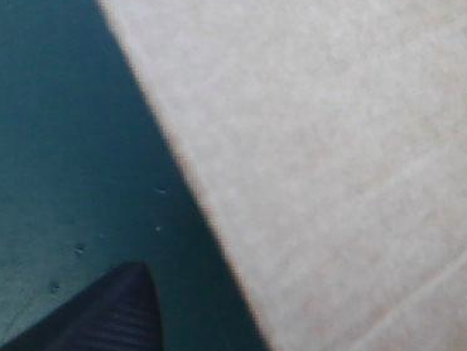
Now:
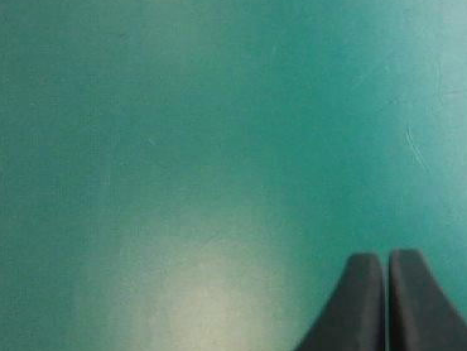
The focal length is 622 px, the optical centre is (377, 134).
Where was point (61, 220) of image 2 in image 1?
out of view
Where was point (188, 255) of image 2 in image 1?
out of view
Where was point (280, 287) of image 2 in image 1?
out of view
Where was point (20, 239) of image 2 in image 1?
out of view
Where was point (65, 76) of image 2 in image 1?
out of view
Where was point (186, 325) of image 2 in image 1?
out of view
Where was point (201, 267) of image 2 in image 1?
out of view
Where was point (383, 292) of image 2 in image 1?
on the gripper
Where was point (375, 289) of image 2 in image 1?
on the gripper
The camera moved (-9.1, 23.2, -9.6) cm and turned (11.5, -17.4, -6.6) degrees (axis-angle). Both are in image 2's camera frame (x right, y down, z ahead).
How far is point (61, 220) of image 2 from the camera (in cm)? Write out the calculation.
Same point in image 1: out of view, so can't triangulate
Estimated depth ≈ 28.8 cm
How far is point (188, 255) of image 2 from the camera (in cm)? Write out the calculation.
Same point in image 1: out of view, so can't triangulate
Estimated depth ≈ 27.7 cm
